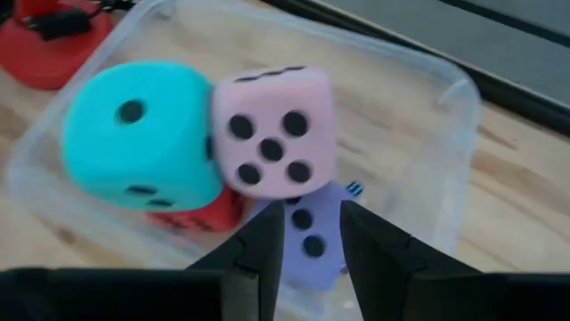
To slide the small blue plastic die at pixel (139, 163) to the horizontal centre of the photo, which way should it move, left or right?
right

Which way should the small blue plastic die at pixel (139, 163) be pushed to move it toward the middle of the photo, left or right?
right

